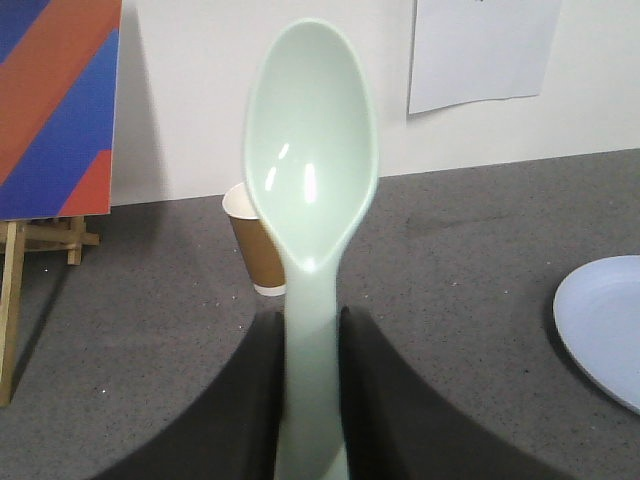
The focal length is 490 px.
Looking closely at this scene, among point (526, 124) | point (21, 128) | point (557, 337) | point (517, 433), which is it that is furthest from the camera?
point (526, 124)

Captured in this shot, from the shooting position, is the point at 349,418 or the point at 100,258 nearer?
the point at 349,418

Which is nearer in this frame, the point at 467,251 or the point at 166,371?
the point at 166,371

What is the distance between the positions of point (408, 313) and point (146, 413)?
11.80 inches

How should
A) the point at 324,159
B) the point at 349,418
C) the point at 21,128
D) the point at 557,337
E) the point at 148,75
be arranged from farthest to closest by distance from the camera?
the point at 148,75
the point at 21,128
the point at 557,337
the point at 324,159
the point at 349,418

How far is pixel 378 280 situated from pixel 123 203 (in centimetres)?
47.6

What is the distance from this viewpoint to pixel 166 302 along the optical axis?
0.632 metres

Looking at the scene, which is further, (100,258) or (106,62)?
(100,258)

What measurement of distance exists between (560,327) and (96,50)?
1.969 ft

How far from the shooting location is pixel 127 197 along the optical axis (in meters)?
0.844

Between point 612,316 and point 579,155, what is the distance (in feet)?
1.244

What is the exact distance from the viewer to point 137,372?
54.3cm

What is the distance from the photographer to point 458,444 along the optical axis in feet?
0.217

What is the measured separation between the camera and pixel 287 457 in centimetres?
10.7

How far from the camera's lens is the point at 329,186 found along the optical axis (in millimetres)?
131

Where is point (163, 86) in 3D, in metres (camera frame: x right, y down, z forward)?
(-0.213, -0.196, 0.735)

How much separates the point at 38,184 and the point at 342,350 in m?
0.554

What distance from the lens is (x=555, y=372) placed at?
48.4 centimetres

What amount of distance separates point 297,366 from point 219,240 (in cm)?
63.6

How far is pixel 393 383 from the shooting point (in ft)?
0.275

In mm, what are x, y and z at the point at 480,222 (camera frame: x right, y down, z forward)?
(243, 5, 695)

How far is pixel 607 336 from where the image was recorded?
50.0cm

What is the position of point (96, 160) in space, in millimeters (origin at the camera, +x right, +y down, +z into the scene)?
(-239, -66, 563)
